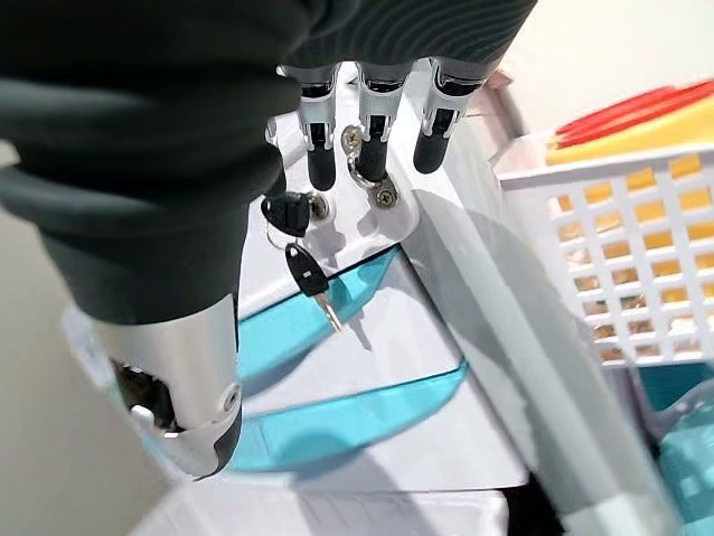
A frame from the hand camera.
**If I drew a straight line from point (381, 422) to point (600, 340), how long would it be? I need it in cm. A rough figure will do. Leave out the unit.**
16

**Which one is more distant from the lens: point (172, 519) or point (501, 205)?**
point (172, 519)

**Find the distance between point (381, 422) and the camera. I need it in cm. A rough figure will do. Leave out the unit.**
26

